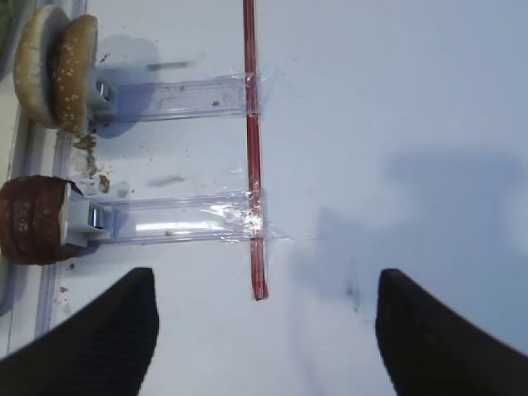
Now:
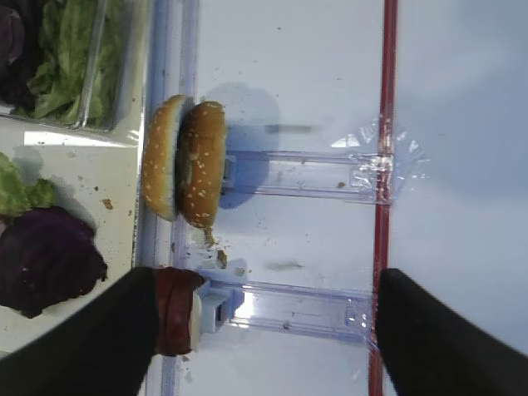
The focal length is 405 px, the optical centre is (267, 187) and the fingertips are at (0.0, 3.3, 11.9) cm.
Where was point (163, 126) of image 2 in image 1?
[35, 15]
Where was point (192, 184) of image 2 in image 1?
[61, 66]
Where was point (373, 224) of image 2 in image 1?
[245, 133]
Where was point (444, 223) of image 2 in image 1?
[305, 125]
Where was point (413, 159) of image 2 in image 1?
[275, 78]
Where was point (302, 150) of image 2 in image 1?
[179, 80]
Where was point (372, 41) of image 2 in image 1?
out of view
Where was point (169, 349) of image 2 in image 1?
[36, 245]
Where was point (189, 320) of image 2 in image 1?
[60, 212]
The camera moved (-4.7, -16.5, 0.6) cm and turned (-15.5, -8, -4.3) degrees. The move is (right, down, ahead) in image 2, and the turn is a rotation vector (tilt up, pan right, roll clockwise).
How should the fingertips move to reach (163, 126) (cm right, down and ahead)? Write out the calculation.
In image 1: (35, 15)
Lens distortion: small
Corrected for the turn = (35, 15) rotated by (15.5, 8, 4.3) degrees = (92, -134)
Disparity in y = -134 − 126 = -260 px
Pixels from centre = -134 − 187 = -321 px
Depth = (focal length × move down − pixels from centre × move ahead) ÷ disparity = (405 × (-16.5) − (-321) × 0.6) ÷ (-260) = (-6682.5 − (-192.6)) ÷ (-260) = -6489.9 ÷ (-260) = 25.0 cm
Right of the camera = (x − centre x) × depth ÷ focal length = (163 − 267) × 25.0 ÷ 405 = -6.4 cm
Down from the camera = (y − centre y) × depth ÷ focal length = (126 − 187) × 25.0 ÷ 405 = -3.8 cm
From the fingertips = (right, down, depth) − fingertips = (-6.4, -3.8, 25.0) − (0.0, 3.3, 11.9) = (-6.4, -7.1, 13.1) cm
If I closed now, would that point be between the fingertips? no
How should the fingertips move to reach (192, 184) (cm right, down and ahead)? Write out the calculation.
In image 1: (61, 66)
Lens distortion: small
Corrected for the turn = (61, 66) rotated by (15.5, 8, 4.3) degrees = (121, -70)
Disparity in y = -70 − 184 = -254 px
Pixels from centre = -70 − 187 = -257 px
Depth = (focal length × move down − pixels from centre × move ahead) ÷ disparity = (405 × (-16.5) − (-257) × 0.6) ÷ (-254) = (-6682.5 − (-154.2)) ÷ (-254) = -6528.3 ÷ (-254) = 25.7 cm
Right of the camera = (x − centre x) × depth ÷ focal length = (192 − 267) × 25.7 ÷ 405 = -4.8 cm
Down from the camera = (y − centre y) × depth ÷ focal length = (184 − 187) × 25.7 ÷ 405 = -0.2 cm
From the fingertips = (right, down, depth) − fingertips = (-4.8, -0.2, 25.7) − (0.0, 3.3, 11.9) = (-4.8, -3.5, 13.8) cm
If I closed now, would that point be between the fingertips? no
